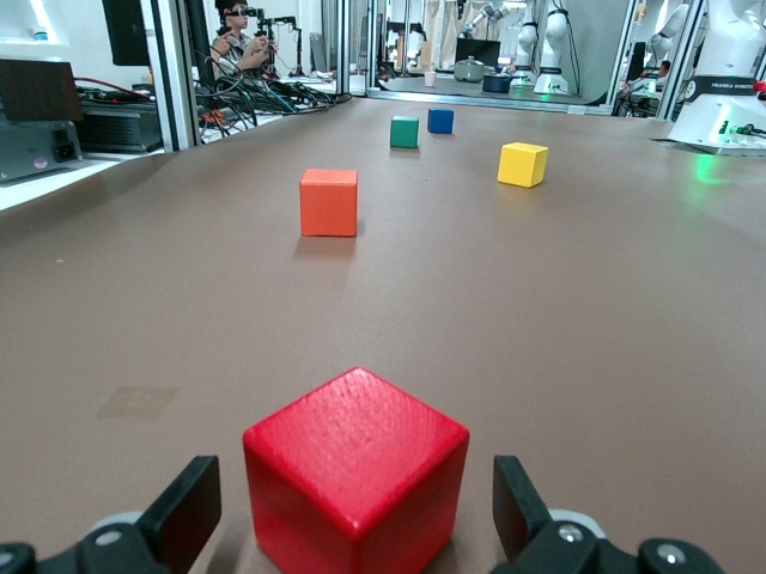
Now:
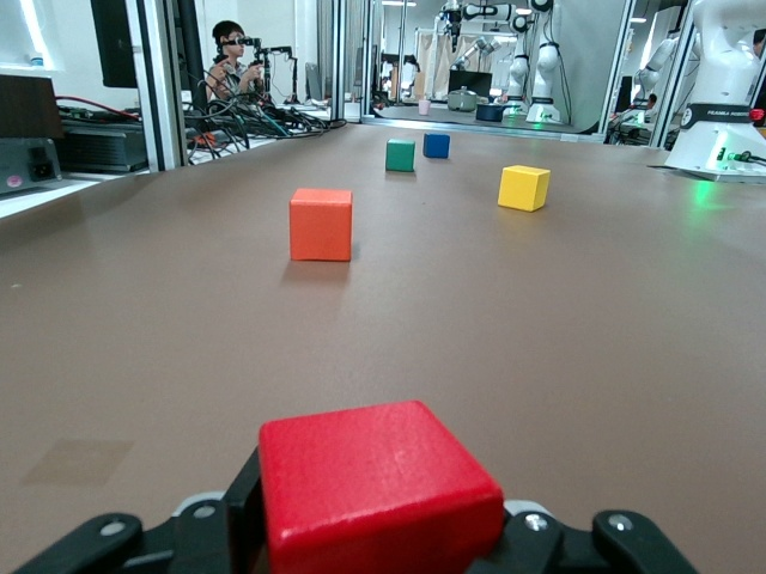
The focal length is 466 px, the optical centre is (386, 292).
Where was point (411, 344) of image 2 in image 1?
[410, 310]
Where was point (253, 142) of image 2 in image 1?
[260, 119]
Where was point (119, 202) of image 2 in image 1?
[139, 182]
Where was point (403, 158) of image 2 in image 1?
[407, 135]
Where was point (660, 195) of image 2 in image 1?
[658, 170]
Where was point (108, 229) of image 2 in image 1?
[132, 208]
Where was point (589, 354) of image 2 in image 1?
[568, 319]
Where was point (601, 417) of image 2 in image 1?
[571, 371]
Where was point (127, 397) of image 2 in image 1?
[169, 354]
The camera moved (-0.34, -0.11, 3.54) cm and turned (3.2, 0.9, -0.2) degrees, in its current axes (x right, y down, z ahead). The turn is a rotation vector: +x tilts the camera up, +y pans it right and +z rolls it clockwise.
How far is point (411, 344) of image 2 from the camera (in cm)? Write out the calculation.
Match in image 1: (410, 310)
Lens distortion: small
With the camera's turn undone = (410, 310) rotated by (-3.2, -0.9, 0.2) degrees = (403, 336)
Disparity in x = 403 − 411 = -8 px, too small to triangulate
Depth by eye ≈ 26.5 cm
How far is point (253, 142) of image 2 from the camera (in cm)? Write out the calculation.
Match in image 1: (260, 119)
Lens distortion: small
With the camera's turn undone = (260, 119) rotated by (-3.2, -0.9, 0.2) degrees = (255, 147)
Disparity in y = 147 − 142 = 5 px, too small to triangulate
Depth by eye ≈ 111.1 cm
